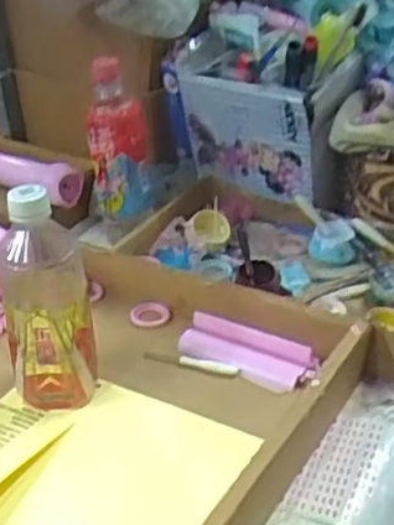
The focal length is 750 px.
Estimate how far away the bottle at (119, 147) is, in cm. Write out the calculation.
Edges: (107, 56), (127, 217)
Actual span ≈ 17.7 cm
Span in pixels = √((127 − 107)² + (217 − 56)²) = 162 px
Depth = focal length × actual span ÷ span in pixels = 750 × 17.7 ÷ 162 = 81.9 cm
